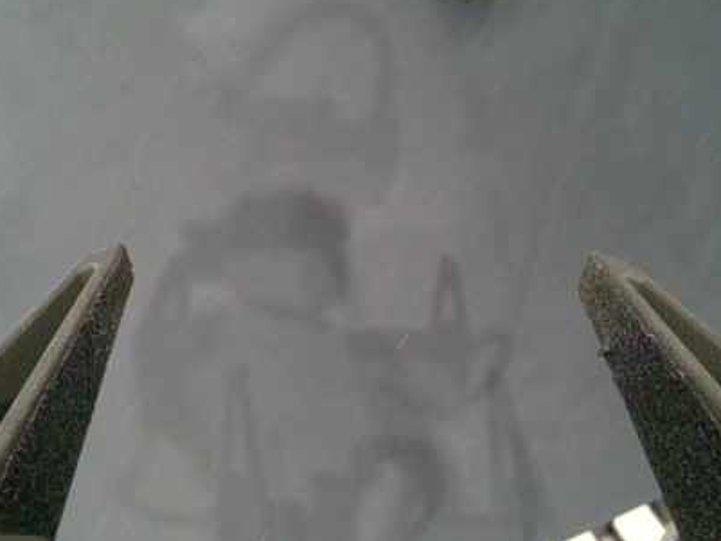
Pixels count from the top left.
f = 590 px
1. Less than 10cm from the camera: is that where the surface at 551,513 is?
no
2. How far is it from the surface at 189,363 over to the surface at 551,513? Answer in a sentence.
It's about 17.2cm.
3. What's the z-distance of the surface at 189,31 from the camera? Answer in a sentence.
I'd say 21.3cm.
